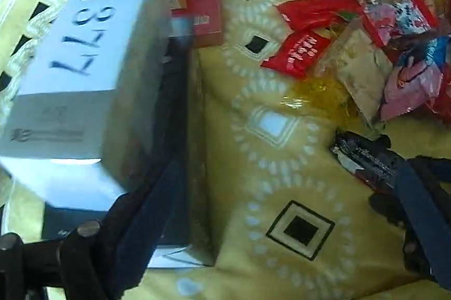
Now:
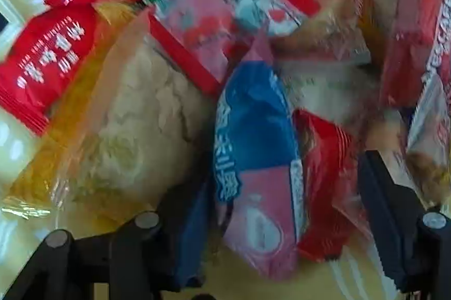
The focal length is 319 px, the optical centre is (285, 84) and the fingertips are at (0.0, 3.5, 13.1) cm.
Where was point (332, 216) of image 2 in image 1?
[445, 100]
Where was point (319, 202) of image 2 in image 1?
[440, 95]
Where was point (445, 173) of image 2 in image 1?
out of view
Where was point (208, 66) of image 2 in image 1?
[383, 40]
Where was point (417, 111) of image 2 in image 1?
out of view
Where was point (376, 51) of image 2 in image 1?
out of view
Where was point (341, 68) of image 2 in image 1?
[442, 40]
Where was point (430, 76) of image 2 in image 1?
out of view
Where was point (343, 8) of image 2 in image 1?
[436, 10]
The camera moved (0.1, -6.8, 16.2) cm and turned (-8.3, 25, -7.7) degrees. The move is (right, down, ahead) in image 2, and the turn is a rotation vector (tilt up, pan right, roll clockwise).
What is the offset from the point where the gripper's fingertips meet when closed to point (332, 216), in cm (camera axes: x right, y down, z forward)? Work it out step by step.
Same point in image 1: (445, 100)
Lens distortion: large, but it has little effect on this depth
With the camera's turn undone = (445, 100) rotated by (8.3, -25, 7.7) degrees = (294, 64)
Shift in y = 64 - 216 = -152 px
Pixels from centre = 64 - 84 = -20 px
Depth = (focal length × move down - pixels from centre × move ahead) / shift = (319 × (-6.8) - (-20) × 16.2) / (-152) = (-2169.2 - (-324)) / (-152) = -1845.2 / (-152) = 12.1 cm
Right of the camera ≈ 1.9 cm
Down from the camera ≈ 5.4 cm
Offset = (right, down, depth) - fingertips = (1.9, 5.4, 12.1) - (0.0, 3.5, 13.1) = (1.9, 1.9, -1.0) cm
If I closed now, would that point be between the fingertips? maybe
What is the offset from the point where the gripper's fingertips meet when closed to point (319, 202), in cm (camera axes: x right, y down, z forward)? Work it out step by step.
Same point in image 1: (440, 95)
Lens distortion: large, but it has little effect on this depth
With the camera's turn undone = (440, 95) rotated by (8.3, -25, 7.7) degrees = (291, 59)
Shift in y = 59 - 202 = -143 px
Pixels from centre = 59 - 84 = -25 px
Depth = (focal length × move down - pixels from centre × move ahead) / shift = (319 × (-6.8) - (-25) × 16.2) / (-143) = (-2169.2 - (-405)) / (-143) = -1764.2 / (-143) = 12.3 cm
Right of the camera ≈ 1.4 cm
Down from the camera ≈ 4.8 cm
Offset = (right, down, depth) - fingertips = (1.4, 4.8, 12.3) - (0.0, 3.5, 13.1) = (1.4, 1.3, -0.8) cm
If I closed now, would that point be between the fingertips? maybe
